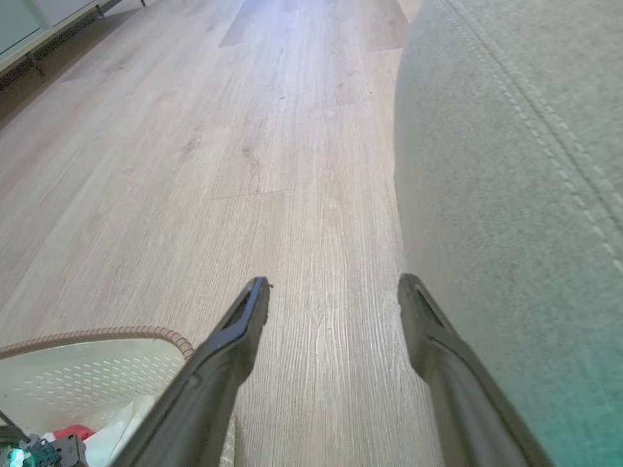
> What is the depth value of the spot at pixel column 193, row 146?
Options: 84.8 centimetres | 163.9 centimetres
84.8 centimetres
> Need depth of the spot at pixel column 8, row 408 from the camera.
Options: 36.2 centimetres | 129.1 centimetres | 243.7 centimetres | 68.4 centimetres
36.2 centimetres
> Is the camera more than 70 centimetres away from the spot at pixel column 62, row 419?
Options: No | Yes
No
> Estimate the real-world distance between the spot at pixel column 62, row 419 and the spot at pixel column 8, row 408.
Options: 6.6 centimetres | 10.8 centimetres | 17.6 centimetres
6.6 centimetres
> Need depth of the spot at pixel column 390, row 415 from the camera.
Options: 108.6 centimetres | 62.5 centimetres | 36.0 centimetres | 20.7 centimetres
36.0 centimetres
